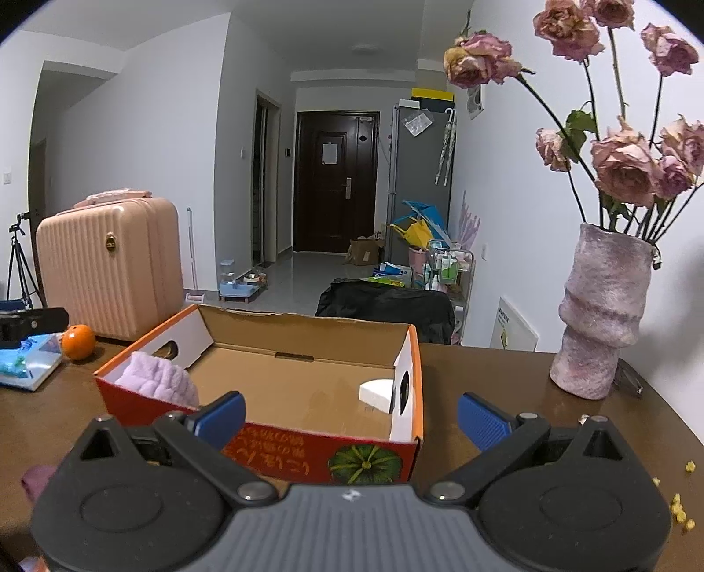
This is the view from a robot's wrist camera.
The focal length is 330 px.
1. How far does the surface at (109, 235) lie from the point of view of this shot (metres)? Format: JSON
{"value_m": 0.38}
2. How far does the surface at (114, 161) lie from the point of view of this shot (metres)? Format: JSON
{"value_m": 2.32}
3. How far does the surface at (353, 185) lie from the point of view of this shot (metres)? Format: JSON
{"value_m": 4.40}
4. How far does the surface at (298, 119) lie from the point of view of this shot (metres)? Format: JSON
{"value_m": 4.06}
5. How far does the surface at (166, 97) lie from the point of view of this shot (metres)? Format: JSON
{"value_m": 2.08}
6. How far does the surface at (436, 264) lie from the point of view of this shot (metres)? Format: JSON
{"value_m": 1.87}
7. What is the depth value of the surface at (474, 289) (metres)? Format: JSON
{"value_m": 1.82}
8. I'm wondering how far the surface at (114, 161) is from the surface at (166, 97). (Unit: metres) Format: JSON
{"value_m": 0.85}
